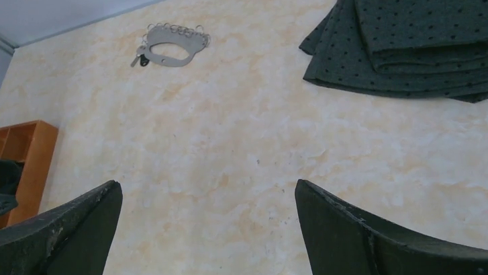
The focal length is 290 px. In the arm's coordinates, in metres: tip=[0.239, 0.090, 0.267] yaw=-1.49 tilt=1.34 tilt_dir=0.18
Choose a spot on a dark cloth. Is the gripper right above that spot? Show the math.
Dark cloth: at (403, 43)
Going straight down, the gripper lands at: (290, 246)
Offset right in the picture ≈ 0.174 m
Offset up in the picture ≈ 0.226 m
Picture right, in the arm's axes = (cos(yaw), sin(yaw)) = (cos(-1.49), sin(-1.49)) = (0.081, -0.997)
Picture up, in the arm's axes = (-sin(yaw), cos(yaw)) = (0.997, 0.081)
Move = offset right × picture right + offset up × picture up = 0.174 × (0.081, -0.997) + 0.226 × (0.997, 0.081) = (0.239, -0.155) m
New position = tip + move = (0.239, 0.090) + (0.239, -0.155) = (0.478, -0.065) m
Length of the move = √(0.239² + (-0.155)²) = 0.285 m
Lined up (within 0.02 m)? 0.285 ≥ 0.02, so no
